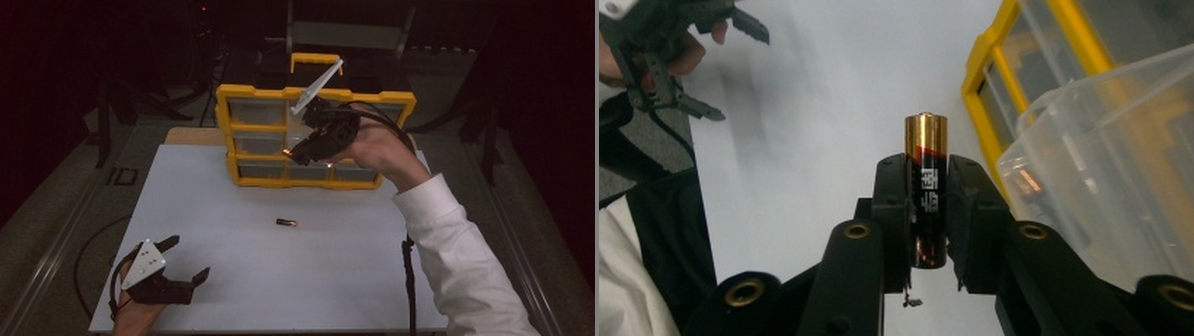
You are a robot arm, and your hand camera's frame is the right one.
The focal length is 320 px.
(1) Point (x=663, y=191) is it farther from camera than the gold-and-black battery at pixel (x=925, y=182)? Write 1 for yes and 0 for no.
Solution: 1
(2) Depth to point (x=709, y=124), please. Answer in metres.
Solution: 0.409 metres
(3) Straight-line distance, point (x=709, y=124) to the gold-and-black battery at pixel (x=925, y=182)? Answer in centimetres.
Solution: 40.2 centimetres
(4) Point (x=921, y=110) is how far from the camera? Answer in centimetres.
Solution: 42.1 centimetres
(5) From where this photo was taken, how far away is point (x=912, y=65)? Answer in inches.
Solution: 17.2 inches
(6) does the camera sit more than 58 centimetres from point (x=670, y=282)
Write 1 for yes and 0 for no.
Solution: 0
